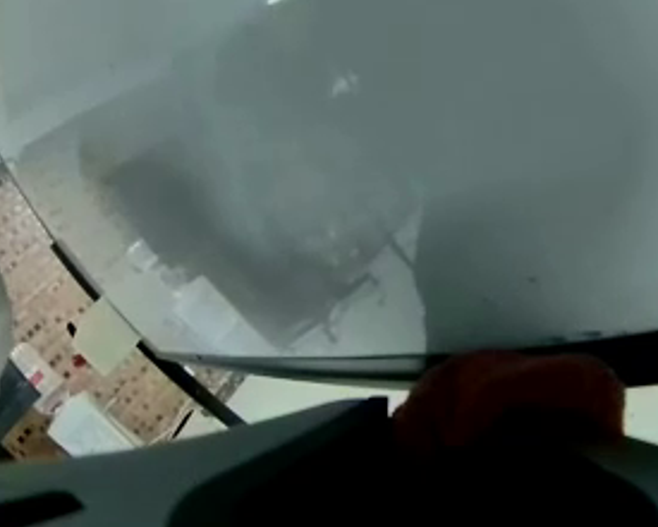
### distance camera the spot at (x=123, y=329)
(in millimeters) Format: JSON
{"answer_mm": 690}

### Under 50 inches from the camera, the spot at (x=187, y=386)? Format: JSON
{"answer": true}

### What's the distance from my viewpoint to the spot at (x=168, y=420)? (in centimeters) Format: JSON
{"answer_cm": 264.6}

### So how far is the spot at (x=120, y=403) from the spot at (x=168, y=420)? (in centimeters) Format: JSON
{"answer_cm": 36.2}

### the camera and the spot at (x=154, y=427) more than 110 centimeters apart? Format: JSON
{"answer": true}

